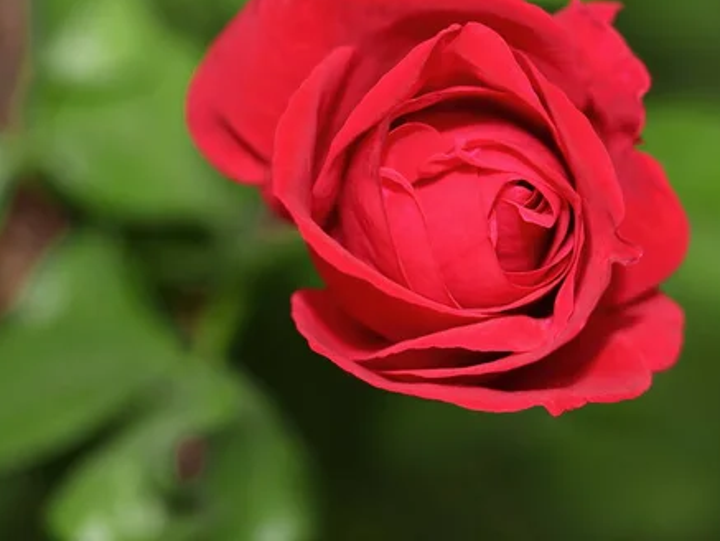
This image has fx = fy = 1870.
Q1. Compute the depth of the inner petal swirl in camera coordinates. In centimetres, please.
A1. 22.4

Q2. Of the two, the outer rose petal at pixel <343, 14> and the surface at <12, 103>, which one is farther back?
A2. surface at <12, 103>

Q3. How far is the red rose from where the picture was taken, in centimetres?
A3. 22.6

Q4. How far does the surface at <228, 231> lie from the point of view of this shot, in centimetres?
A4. 33.9

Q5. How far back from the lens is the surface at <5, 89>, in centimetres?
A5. 34.3

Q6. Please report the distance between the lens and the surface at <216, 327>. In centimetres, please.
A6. 33.4

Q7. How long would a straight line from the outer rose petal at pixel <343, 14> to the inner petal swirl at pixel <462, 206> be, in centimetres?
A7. 2.9

